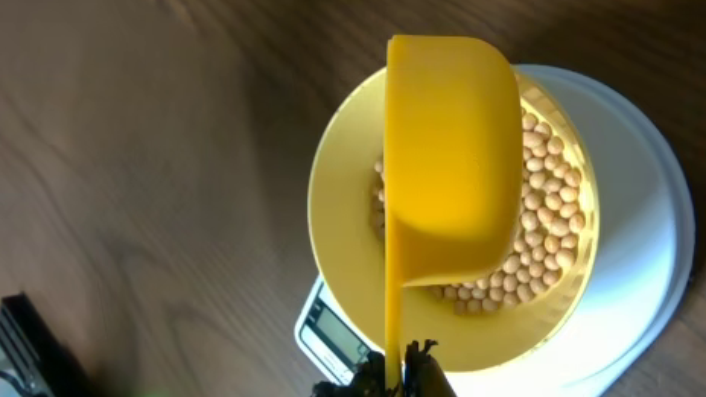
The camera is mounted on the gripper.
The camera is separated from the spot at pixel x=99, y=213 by 0.478 m.
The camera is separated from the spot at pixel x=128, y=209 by 0.448 m.
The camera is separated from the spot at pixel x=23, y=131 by 0.560 m.
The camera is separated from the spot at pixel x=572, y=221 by 0.186 m.
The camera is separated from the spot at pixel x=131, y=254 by 0.451 m.
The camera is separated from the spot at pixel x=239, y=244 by 0.367 m.
